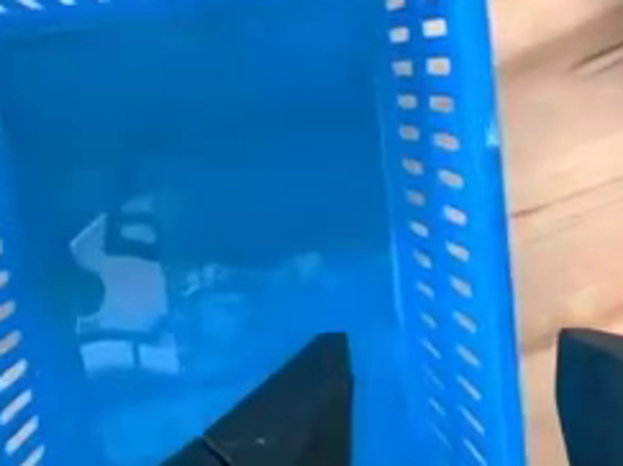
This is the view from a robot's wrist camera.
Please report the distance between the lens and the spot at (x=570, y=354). I'd say 3.8 in.
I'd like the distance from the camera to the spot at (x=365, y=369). Estimated at 8.3 in.
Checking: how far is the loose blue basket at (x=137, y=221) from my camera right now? I'd estimate 8.0 in.
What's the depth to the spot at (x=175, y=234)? Maybe 8.0 in.
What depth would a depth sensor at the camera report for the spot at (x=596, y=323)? Close to 8.3 in.
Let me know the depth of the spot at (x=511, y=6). It's about 7.7 in away.
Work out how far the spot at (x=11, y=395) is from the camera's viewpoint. That's 7.5 in.
